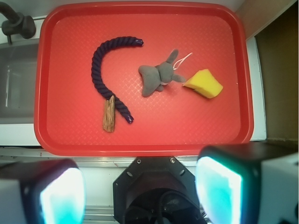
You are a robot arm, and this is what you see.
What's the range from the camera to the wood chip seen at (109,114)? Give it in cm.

27.1

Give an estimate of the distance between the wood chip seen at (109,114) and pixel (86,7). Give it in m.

0.231

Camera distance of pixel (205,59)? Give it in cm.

30.7

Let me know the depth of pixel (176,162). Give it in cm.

27.7

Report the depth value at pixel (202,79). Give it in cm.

26.3

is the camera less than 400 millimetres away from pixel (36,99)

yes

